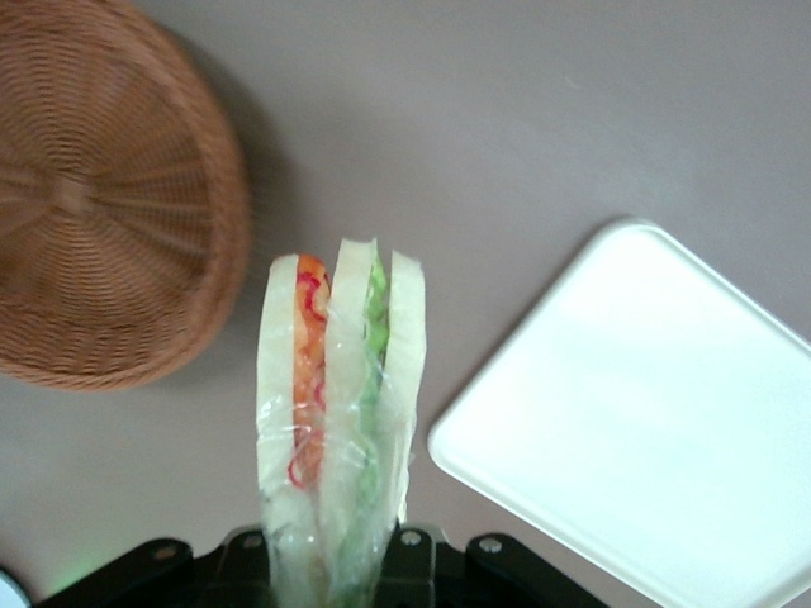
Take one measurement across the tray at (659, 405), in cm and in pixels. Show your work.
Physical size ≈ 27.4 cm
Opposite edges: (582, 556), (771, 315)
Size in pixels = √((771 - 582)² + (556 - 315)²) = 306 px
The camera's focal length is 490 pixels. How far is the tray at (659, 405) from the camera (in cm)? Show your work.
Distance from the camera = focal length × physical size / size in pixels = 490 × 27.4 / 306 = 43.9 cm
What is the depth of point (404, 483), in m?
0.12
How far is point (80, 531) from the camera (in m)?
0.51
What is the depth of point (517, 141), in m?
0.35
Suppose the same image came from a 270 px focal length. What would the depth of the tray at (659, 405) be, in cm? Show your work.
Distance from the camera = focal length × physical size / size in pixels = 270 × 27.4 / 306 = 24.2 cm
